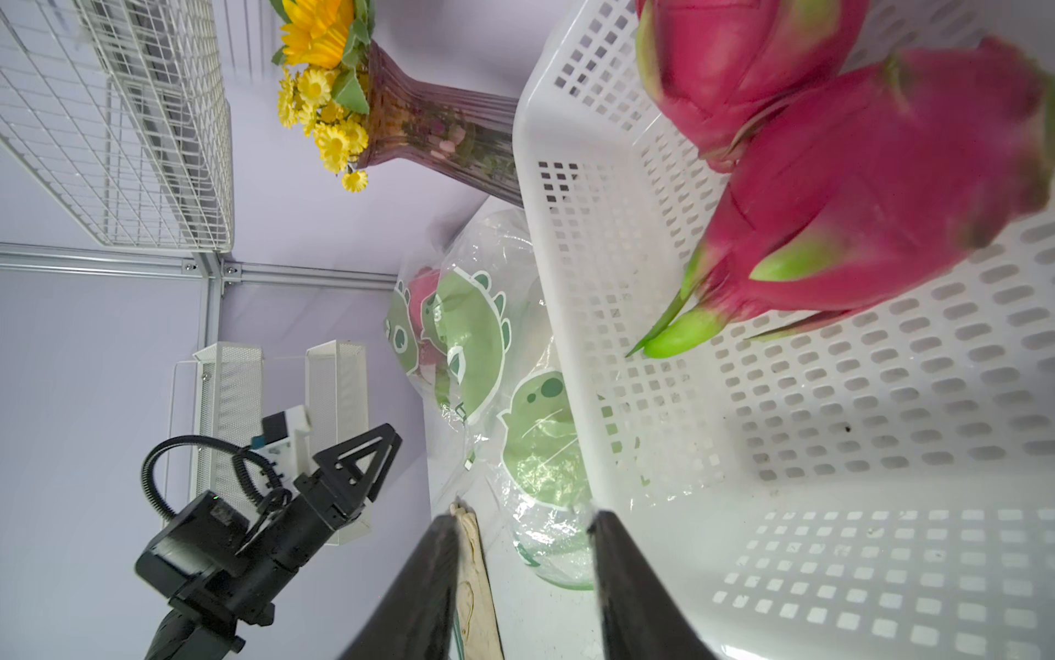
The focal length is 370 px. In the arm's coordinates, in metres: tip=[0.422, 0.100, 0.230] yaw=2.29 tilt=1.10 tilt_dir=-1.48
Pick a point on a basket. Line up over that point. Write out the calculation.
Basket: at (799, 456)
Going straight down, the gripper lands at: (843, 441)
Error right in the picture ≈ -0.022 m
Error up in the picture ≈ -0.013 m
Picture right, in the arm's axes = (cos(yaw), sin(yaw)) = (cos(2.29), sin(2.29)) = (-0.659, 0.752)
Picture up, in the arm's axes = (-sin(yaw), cos(yaw)) = (-0.752, -0.659)
Move = error right × picture right + error up × picture up = -0.022 × (-0.659, 0.752) + (-0.013) × (-0.752, -0.659) = (0.024, -0.008) m
New position = tip + move = (0.422, 0.100) + (0.024, -0.008) = (0.446, 0.092) m
Length of the move = √(0.024² + (-0.008)²) = 0.025 m
Lined up to begin with (within 0.02 m)? 0.025 ≥ 0.02, so no
